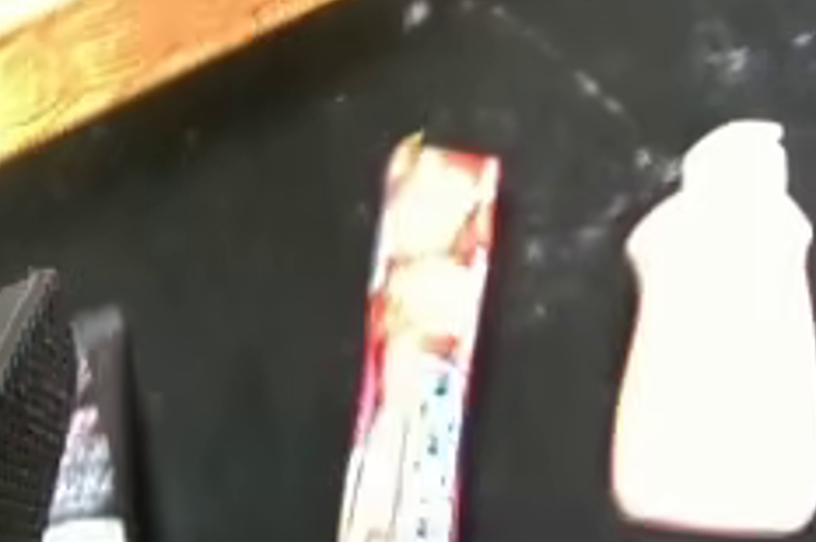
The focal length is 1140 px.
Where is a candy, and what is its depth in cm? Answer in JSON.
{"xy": [422, 389], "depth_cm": 29.7}
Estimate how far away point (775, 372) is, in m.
0.303
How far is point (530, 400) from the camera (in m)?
0.320
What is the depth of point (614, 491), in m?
0.316
